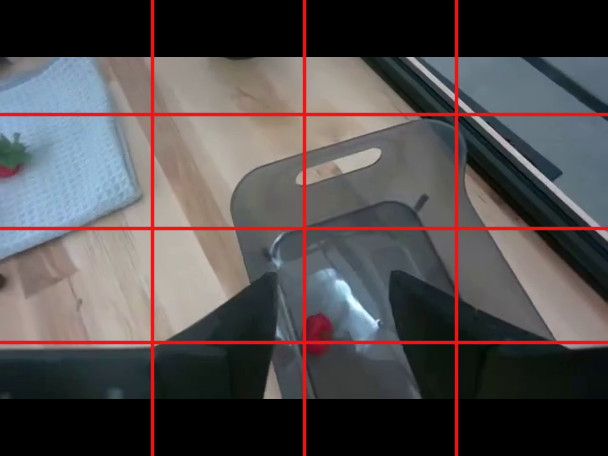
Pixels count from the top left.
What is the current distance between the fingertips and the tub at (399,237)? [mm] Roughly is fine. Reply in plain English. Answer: About 147 millimeters.
